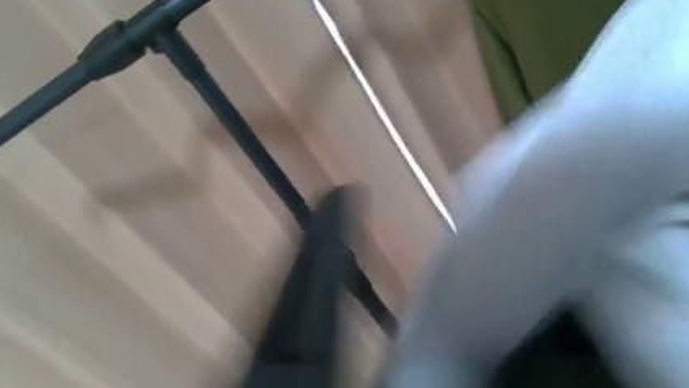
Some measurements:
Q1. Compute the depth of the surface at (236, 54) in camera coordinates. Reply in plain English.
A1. 64.5 cm from the camera.

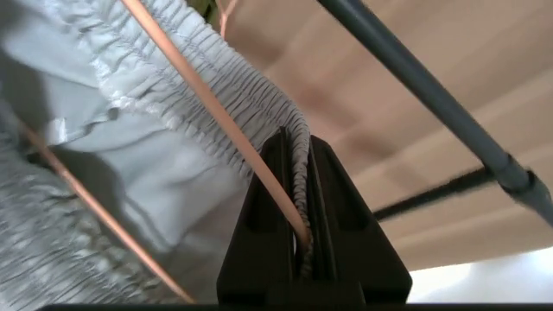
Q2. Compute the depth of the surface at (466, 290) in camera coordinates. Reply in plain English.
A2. 90.3 cm from the camera.

